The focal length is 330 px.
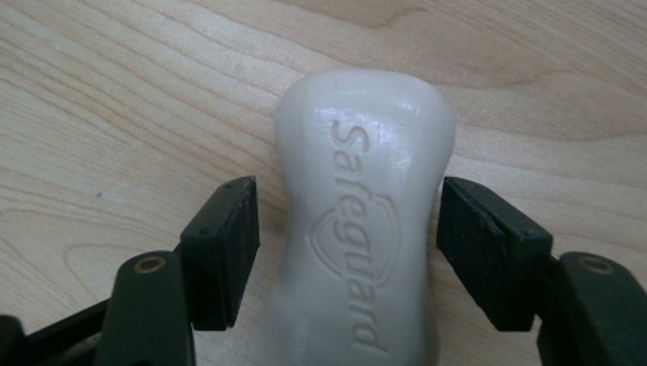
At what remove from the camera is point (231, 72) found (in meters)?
0.116

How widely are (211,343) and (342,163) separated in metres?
0.081

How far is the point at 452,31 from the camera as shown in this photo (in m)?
0.113

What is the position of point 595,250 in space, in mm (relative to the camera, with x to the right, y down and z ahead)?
(89, 22, 107)

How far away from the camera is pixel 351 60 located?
0.114 meters

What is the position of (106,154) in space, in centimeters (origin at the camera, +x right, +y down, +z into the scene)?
(-7.7, -1.0, 11.7)

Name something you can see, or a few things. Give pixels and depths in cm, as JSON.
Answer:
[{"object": "white soap bar", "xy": [366, 229], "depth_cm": 7.0}]

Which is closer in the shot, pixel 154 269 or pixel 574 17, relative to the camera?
pixel 154 269

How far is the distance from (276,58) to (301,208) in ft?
0.214

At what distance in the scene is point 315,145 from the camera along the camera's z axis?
72 millimetres

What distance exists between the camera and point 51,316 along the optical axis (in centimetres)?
11.6

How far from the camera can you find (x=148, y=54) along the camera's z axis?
11.8cm

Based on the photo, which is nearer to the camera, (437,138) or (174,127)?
(437,138)

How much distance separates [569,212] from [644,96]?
0.045 m

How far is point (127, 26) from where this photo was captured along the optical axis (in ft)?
0.390

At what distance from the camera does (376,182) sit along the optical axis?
70mm

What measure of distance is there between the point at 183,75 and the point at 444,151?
0.303 feet

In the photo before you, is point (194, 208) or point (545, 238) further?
point (194, 208)
